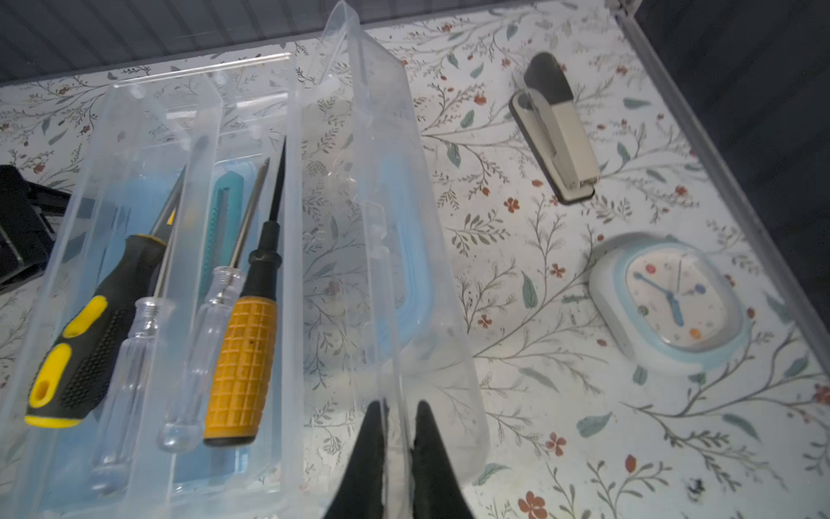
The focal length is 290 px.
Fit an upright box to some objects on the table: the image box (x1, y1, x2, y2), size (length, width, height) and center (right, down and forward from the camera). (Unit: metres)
white alarm clock: [589, 240, 750, 375]; [0.098, 0.096, 0.038]; [0.207, 0.036, 0.259] m
beige and black stapler: [510, 52, 600, 204]; [0.147, 0.036, 0.058]; [0.150, -0.132, 0.319] m

